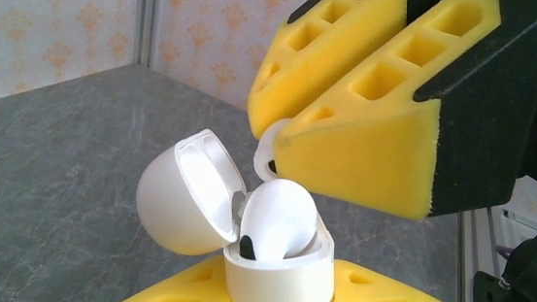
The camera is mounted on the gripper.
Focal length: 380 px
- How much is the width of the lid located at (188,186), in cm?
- 1.9 centimetres
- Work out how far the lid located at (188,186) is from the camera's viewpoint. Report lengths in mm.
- 63 millimetres
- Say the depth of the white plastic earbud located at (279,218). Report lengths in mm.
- 70 millimetres
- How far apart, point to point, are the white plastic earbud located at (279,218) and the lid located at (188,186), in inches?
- 0.7 inches
